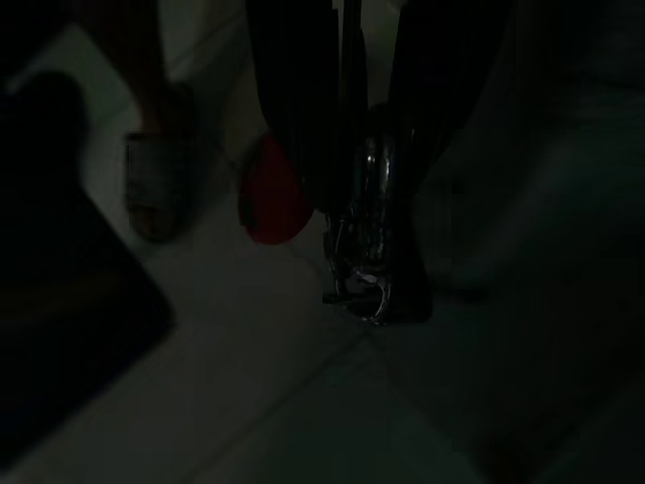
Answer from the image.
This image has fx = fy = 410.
What depth does the camera see the keys at x=366, y=275 at? -> 0.074 m
What's the straight distance from pixel x=383, y=255 over to the keys at x=366, y=275? -> 0.005 m
Camera-to-pixel x=384, y=305 range? -> 0.076 m
Does the gap between the lens and pixel x=383, y=255 exceed 0.06 m? True or false? -> true
What's the range from the camera to pixel x=387, y=161? -> 0.066 m
